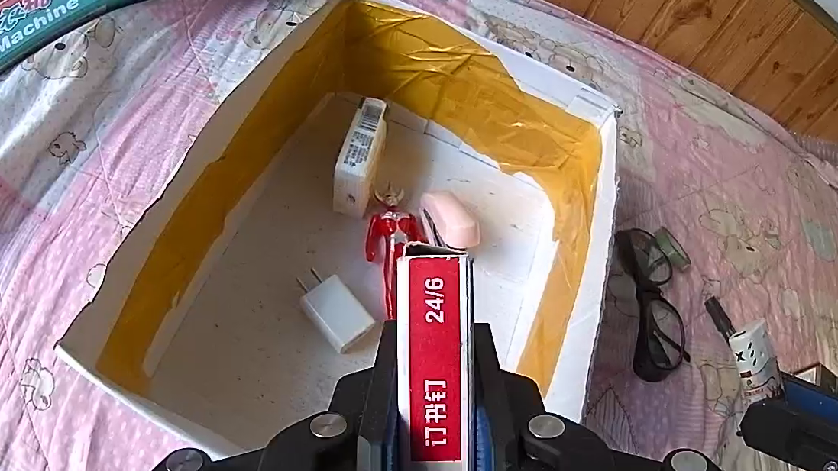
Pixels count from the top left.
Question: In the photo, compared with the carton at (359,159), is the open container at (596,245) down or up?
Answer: Down.

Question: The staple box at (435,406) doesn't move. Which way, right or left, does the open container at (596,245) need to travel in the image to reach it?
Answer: Left.

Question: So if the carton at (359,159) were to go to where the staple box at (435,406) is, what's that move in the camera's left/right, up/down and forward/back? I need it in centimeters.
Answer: 5.2 cm right, 7.4 cm down, 23.2 cm back.

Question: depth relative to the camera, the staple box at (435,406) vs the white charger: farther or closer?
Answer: Closer.

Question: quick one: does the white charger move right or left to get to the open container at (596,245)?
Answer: Right.

